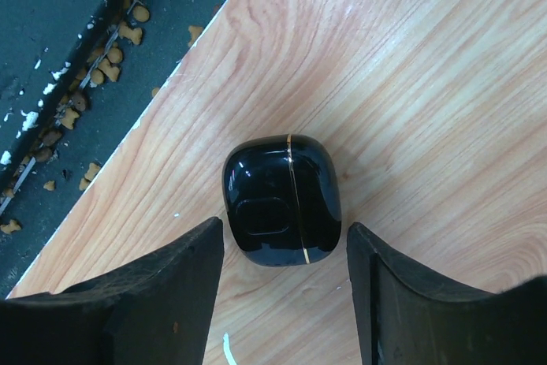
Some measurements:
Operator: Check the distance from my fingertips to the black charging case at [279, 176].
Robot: Approximately 3.4 centimetres.
